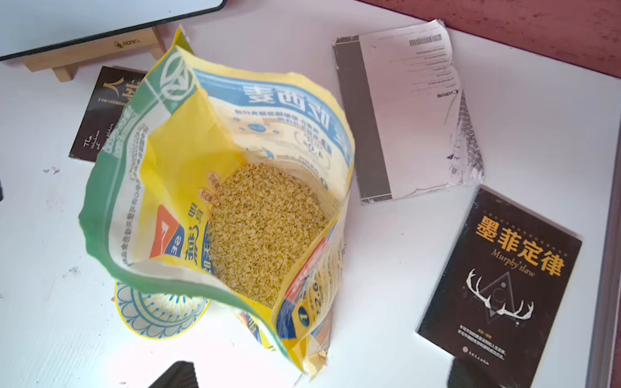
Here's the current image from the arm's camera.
1. Could you check if the oats near column 266, row 229 is closer to the camera than 0.1 metres? Write 1 for yes and 0 for no. If something is missing from the image, reply 'none'.
0
2. How much depth separates the surface at column 123, row 275 from the surface at column 411, row 362? Measure in metres. No need to be exact.
0.22 metres
3. Locate a booklet with one point. If something is missing from the image, reply 'none'.
column 403, row 111
4. Has the surface at column 47, row 283 got more than 0.8 metres of space between it and the camera? Write 1 for yes and 0 for no.
0
